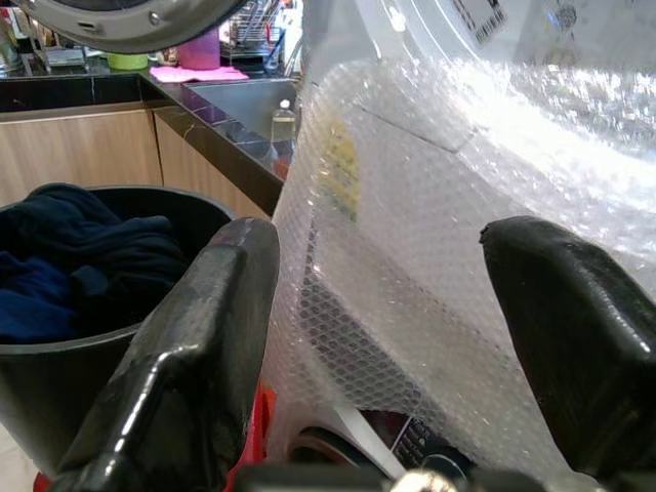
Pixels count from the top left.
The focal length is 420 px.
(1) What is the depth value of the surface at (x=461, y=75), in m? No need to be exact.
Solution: 0.22m.
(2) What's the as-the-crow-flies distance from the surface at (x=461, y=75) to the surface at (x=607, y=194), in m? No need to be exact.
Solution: 0.09m.
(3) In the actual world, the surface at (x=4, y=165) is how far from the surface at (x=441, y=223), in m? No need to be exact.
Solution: 1.14m.
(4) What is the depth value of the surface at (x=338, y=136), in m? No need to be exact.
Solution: 0.30m.
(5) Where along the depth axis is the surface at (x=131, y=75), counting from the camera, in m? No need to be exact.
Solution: 0.94m.
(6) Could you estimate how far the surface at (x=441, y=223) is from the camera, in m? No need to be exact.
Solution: 0.25m.
